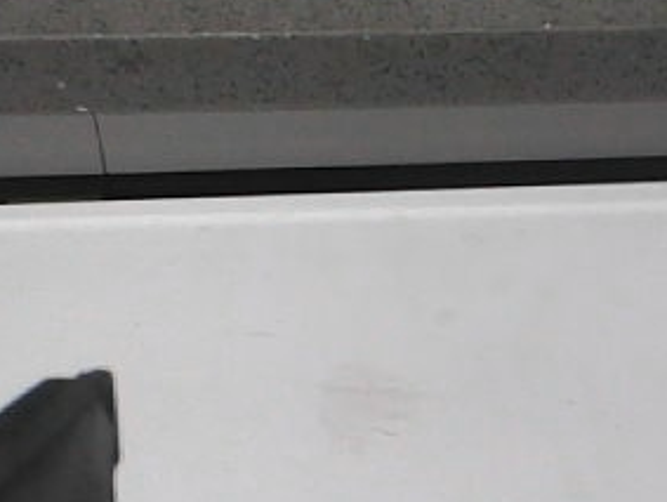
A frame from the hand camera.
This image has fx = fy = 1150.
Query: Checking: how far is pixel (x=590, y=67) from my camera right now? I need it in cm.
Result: 52 centimeters
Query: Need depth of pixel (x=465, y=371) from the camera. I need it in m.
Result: 0.49 meters
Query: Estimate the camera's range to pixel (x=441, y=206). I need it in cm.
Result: 56 centimeters
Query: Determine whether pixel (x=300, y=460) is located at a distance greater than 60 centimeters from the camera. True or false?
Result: false
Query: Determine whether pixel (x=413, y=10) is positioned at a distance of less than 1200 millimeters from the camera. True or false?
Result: true
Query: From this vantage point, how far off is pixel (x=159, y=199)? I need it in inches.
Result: 23 inches
